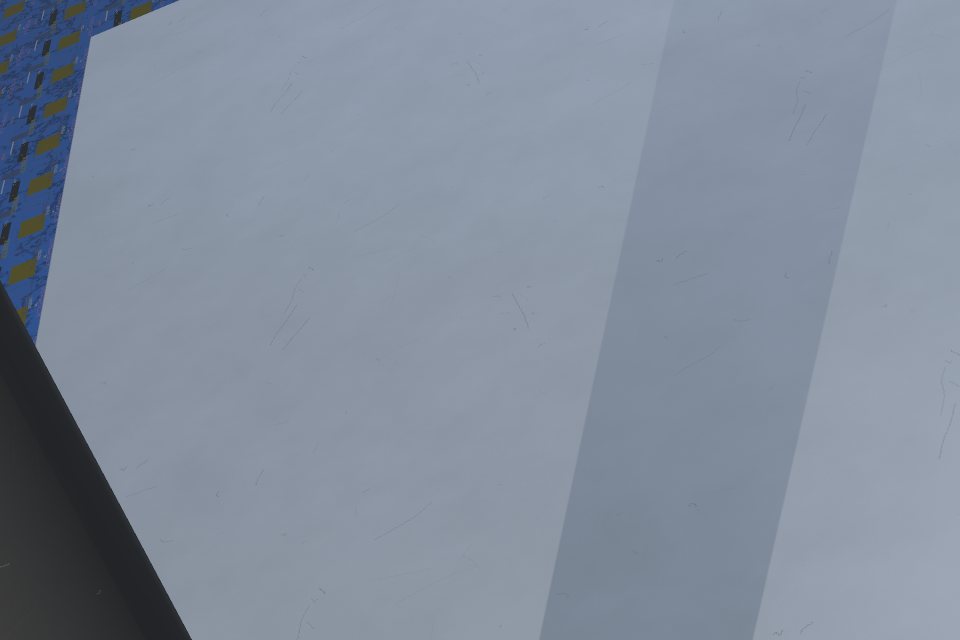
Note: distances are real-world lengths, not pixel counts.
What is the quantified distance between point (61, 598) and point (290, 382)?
717mm

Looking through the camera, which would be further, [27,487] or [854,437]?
[854,437]

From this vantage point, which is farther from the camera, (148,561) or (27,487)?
(148,561)

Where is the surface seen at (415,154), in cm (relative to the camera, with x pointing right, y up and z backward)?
(-4.0, 10.4, -136.7)

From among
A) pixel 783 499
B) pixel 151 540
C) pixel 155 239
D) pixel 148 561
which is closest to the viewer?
pixel 148 561

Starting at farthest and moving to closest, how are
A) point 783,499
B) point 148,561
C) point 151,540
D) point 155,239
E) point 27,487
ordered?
point 155,239 → point 151,540 → point 783,499 → point 148,561 → point 27,487

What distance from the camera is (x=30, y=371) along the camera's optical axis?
0.48 meters

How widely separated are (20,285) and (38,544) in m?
2.97

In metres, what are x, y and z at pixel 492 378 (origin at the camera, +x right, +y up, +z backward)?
(0.006, -0.030, -1.120)

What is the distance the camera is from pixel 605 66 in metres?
1.36

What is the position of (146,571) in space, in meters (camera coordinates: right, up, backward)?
(-0.078, -0.059, -0.507)

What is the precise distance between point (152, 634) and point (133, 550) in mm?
20

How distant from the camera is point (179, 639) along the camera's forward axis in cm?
51.5

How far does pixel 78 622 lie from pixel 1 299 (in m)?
0.07

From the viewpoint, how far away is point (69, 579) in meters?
0.48

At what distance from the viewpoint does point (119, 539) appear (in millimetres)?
498

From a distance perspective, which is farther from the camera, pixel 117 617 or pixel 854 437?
pixel 854 437

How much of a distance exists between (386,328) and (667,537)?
293mm

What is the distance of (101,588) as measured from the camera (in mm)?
488

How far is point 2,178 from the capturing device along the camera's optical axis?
376.3cm

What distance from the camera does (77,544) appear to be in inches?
19.00

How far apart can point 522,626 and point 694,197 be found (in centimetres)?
33.0

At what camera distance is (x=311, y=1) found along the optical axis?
164.9 centimetres
